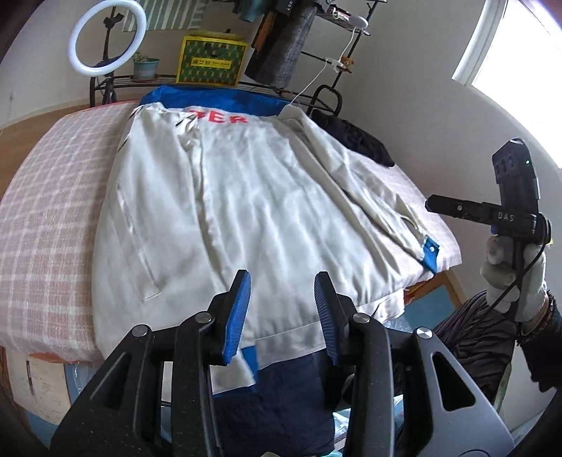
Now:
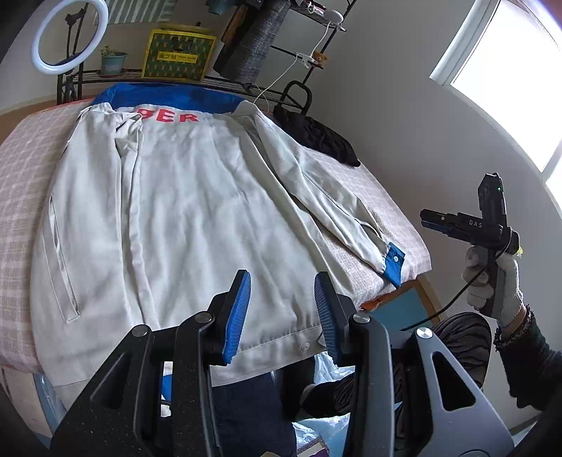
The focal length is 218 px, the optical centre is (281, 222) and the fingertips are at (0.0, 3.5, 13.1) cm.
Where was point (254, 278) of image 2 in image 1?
[319, 261]
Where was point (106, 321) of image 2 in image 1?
[193, 295]
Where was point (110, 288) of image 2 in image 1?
[195, 265]
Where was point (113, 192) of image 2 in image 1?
[185, 182]
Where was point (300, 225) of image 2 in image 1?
[353, 216]
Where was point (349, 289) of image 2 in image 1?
[397, 272]
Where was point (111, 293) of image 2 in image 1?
[196, 269]
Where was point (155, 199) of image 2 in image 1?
[226, 190]
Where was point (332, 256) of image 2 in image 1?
[381, 243]
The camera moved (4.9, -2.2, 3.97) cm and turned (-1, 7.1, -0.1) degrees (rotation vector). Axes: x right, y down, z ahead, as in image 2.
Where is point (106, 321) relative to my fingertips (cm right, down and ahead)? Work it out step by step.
Same point in image 1: (193, 295)
Lens distortion: too large to triangulate
Depth by eye ≈ 13.4 cm
Right of the camera ≈ -15.9 cm
Down from the camera ≈ 9.0 cm
Offset = (right, down, depth) − fingertips = (-15.9, 9.0, 13.4) − (0.0, 3.5, 13.1) = (-15.9, 5.5, 0.3) cm
Between the fingers? no
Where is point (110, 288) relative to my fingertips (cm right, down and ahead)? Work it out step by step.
Same point in image 1: (195, 265)
Lens distortion: too large to triangulate
Depth by eye ≈ 15.3 cm
Right of the camera ≈ -16.4 cm
Down from the camera ≈ 6.3 cm
Offset = (right, down, depth) − fingertips = (-16.4, 6.3, 15.3) − (0.0, 3.5, 13.1) = (-16.4, 2.8, 2.2) cm
Between the fingers? no
